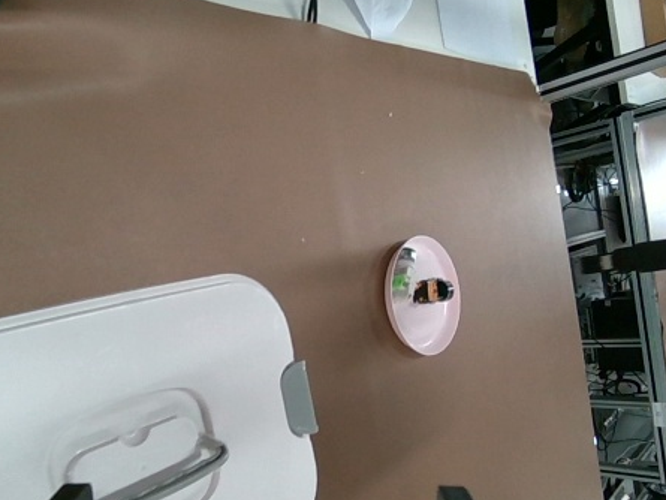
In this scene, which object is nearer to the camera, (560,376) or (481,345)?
(481,345)

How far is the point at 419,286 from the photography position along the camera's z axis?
0.887 m

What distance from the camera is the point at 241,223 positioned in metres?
0.674

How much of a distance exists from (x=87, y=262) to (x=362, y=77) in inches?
20.49

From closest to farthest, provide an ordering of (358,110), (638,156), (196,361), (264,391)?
(196,361), (264,391), (358,110), (638,156)

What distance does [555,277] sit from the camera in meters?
1.303

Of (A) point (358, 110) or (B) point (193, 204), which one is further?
(A) point (358, 110)

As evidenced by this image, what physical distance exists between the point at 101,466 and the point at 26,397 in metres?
0.068

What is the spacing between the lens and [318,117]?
0.799 meters

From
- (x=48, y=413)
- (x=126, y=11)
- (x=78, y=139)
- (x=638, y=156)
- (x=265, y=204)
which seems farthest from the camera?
(x=638, y=156)

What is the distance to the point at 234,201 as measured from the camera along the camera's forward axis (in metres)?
0.671

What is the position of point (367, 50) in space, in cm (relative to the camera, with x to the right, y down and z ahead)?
(5.0, -30.0, 90.5)

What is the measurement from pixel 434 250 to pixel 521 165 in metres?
0.423

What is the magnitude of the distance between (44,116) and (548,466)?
1097mm

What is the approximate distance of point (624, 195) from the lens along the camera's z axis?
1875mm

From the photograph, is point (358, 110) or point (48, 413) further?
point (358, 110)

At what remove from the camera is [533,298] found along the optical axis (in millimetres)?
1203

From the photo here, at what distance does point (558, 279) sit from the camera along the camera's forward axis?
131.0 cm

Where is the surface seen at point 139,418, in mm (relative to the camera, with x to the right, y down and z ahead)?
(-135, 117, 389)

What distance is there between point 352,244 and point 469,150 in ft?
1.286

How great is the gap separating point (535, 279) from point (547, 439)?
32.8 centimetres

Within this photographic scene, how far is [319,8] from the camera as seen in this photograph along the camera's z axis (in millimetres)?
838

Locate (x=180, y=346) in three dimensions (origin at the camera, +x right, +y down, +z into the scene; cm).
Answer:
(-11.3, 7.1, 41.8)
